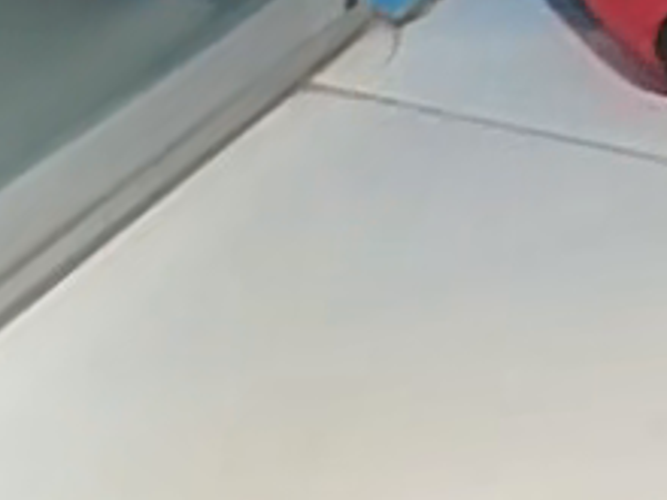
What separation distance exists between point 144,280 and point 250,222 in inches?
3.21

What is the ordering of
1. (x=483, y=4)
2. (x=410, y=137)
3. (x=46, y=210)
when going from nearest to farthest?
1. (x=46, y=210)
2. (x=410, y=137)
3. (x=483, y=4)

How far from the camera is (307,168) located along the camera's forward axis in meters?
1.18

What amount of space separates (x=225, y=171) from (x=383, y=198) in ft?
0.32

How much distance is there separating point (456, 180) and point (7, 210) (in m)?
0.29

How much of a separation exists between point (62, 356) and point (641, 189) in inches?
15.44

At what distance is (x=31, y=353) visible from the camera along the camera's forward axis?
1.03 m

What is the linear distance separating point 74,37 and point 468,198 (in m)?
0.29

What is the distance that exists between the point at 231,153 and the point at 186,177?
0.119ft

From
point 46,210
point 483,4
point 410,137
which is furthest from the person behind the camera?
point 483,4

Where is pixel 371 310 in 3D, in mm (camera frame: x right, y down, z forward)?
(23, 37, 1134)

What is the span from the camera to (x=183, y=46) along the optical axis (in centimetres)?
140.4

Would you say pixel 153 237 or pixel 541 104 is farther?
pixel 541 104

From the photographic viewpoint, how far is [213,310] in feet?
3.64

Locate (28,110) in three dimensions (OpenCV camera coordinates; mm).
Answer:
(-199, -92, 1267)

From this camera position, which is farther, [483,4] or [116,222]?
[483,4]

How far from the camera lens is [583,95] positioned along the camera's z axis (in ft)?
4.14

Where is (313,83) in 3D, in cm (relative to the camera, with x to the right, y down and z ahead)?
(-1.3, -11.1, 125.6)

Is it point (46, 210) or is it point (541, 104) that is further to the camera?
point (541, 104)

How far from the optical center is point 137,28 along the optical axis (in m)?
1.36

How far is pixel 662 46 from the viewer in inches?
49.26

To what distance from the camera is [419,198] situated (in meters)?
1.18

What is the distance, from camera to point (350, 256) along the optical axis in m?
1.15
